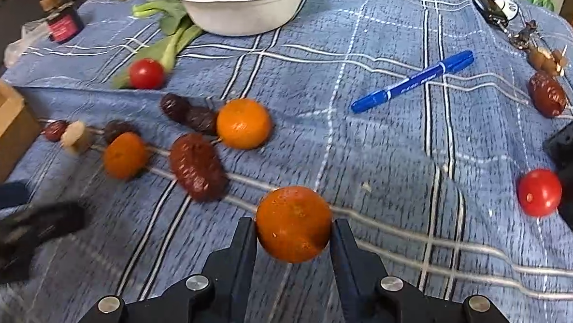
Q1. Would pushing the orange tangerine near 293,224 to the right, as seen from the camera, move it toward the pale ball?
Options: yes | no
A1. no

Q2. With the camera turned upside down around its lens axis, which side of the orange tangerine near 293,224 would the pale ball be on, left or right?
Options: right | left
A2. right

Q3. For someone opposite the camera, to bring the red date closer to the small tomato near 539,192, should I say move it to your right or left?
Options: right | left
A3. left

Q4. Suppose a sound pulse were emitted from the camera. Which would it hit later, the pale ball or the orange tangerine near 293,224?
Options: the pale ball | the orange tangerine
A4. the pale ball

Q5. Would it be false to say the small tomato near 539,192 is to the right of the red date from the camera's view?
Options: yes | no
A5. no

